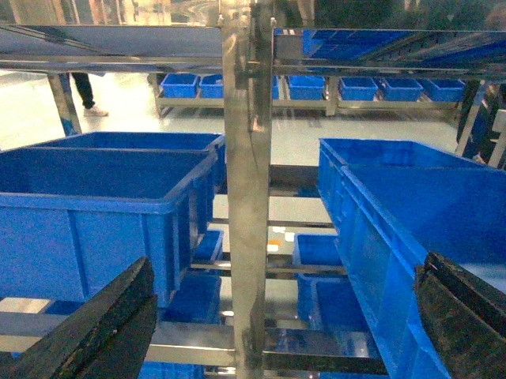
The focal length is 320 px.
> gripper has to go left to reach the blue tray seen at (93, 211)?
yep
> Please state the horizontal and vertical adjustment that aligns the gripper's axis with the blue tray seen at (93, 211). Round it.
23 cm left, 16 cm down
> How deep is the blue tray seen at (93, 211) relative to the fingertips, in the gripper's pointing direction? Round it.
28 cm
